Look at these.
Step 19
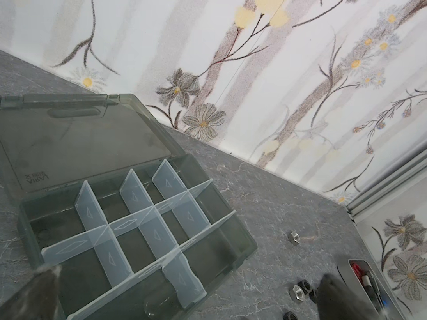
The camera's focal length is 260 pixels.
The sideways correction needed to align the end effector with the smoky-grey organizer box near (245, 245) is 10 cm right.
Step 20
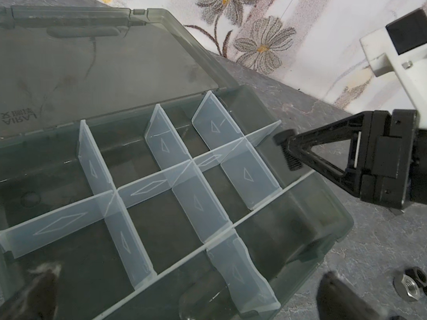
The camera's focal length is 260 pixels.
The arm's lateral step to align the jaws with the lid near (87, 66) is 12 cm left.
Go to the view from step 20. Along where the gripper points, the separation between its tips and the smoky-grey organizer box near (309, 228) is 17 cm.
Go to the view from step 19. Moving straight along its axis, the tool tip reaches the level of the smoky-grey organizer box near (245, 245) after 25 cm.
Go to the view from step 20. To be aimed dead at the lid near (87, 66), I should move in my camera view up.
